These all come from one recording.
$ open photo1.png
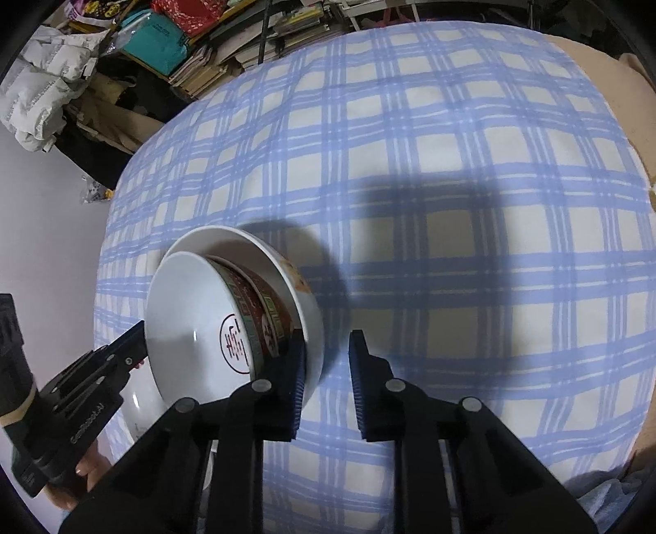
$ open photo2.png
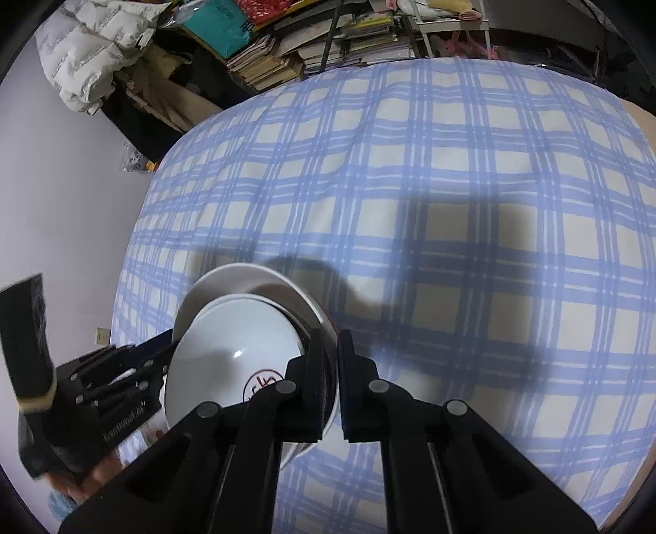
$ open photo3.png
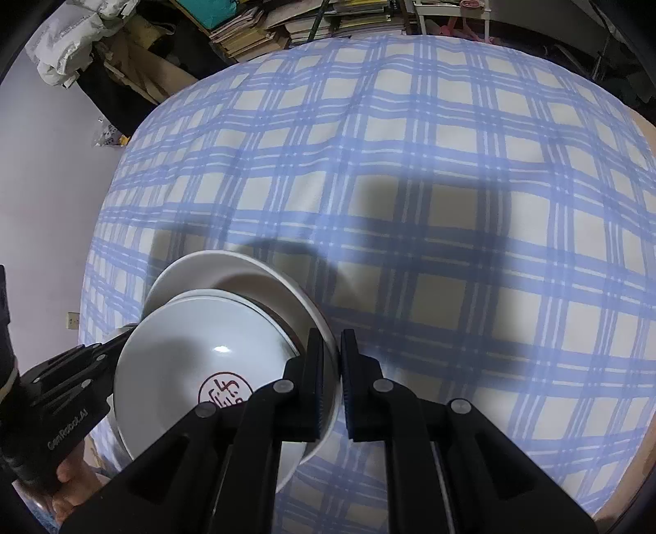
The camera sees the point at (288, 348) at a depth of 13 centimeters.
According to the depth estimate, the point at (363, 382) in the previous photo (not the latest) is 8 centimeters from the camera.
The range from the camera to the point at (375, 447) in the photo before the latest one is 14 centimeters.
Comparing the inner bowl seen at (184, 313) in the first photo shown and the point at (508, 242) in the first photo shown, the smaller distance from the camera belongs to the point at (508, 242) in the first photo shown.
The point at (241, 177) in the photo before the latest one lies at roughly 26 centimeters from the camera.
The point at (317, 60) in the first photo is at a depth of 20 centimeters.
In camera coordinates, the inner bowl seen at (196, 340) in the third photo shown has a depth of 14 centimeters.
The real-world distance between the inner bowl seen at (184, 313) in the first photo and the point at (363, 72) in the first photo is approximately 25 centimeters.
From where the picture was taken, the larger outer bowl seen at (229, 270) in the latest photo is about 15 centimeters away.
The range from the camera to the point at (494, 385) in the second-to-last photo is 12 centimeters.
